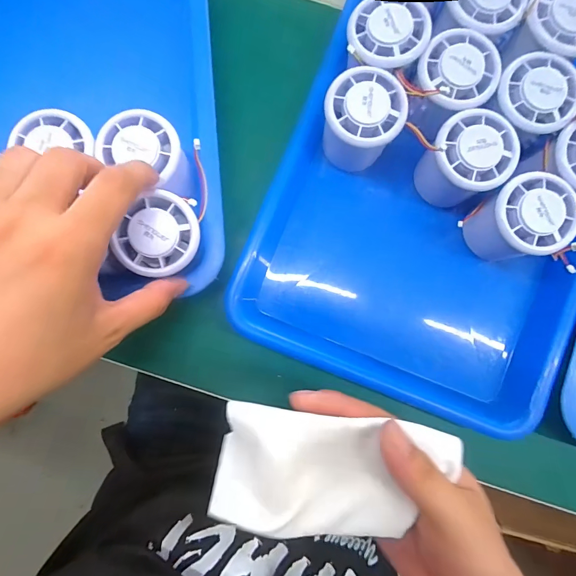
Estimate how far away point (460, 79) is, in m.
0.238
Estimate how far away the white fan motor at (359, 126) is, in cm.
26.4
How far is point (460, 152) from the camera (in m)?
0.238
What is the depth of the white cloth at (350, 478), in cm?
20.0
